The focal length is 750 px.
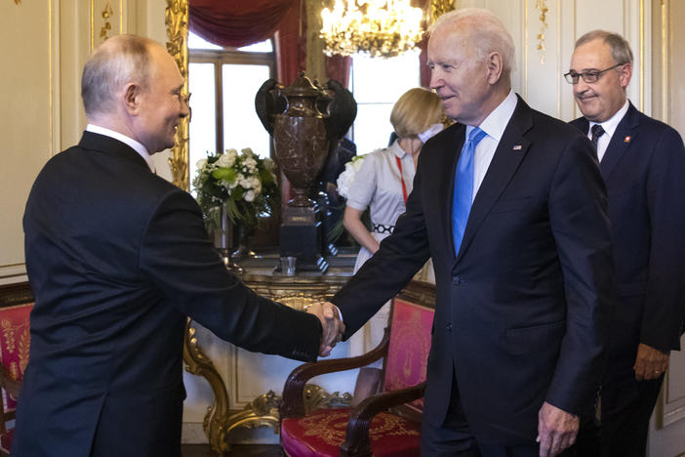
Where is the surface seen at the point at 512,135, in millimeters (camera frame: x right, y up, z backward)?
(471, 258, -2084)

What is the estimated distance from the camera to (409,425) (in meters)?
3.23

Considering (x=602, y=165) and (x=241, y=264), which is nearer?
(x=602, y=165)

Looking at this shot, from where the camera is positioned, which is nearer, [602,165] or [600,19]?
[602,165]

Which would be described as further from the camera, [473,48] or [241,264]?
[241,264]

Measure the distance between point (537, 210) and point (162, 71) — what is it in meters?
1.05

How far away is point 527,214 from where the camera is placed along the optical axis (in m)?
1.99

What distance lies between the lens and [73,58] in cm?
410

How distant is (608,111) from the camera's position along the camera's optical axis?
9.71 feet

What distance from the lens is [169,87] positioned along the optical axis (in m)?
1.99

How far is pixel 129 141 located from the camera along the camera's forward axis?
1942 millimetres

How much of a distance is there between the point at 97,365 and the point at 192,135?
9.47 feet

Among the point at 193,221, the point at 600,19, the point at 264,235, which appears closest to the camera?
the point at 193,221

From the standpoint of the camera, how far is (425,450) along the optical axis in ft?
7.25

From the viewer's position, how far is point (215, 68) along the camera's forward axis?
451 cm

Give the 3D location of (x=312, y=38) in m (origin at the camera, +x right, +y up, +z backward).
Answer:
(-0.18, 1.13, -4.47)

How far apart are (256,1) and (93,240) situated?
9.78ft

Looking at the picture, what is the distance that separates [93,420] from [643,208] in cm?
210

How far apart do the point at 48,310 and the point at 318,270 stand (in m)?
2.52

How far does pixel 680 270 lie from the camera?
9.05ft

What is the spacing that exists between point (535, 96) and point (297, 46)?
1.42 meters

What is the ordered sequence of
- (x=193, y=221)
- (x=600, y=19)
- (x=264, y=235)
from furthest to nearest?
(x=264, y=235)
(x=600, y=19)
(x=193, y=221)

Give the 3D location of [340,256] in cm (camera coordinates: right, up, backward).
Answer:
(-1, -16, -446)
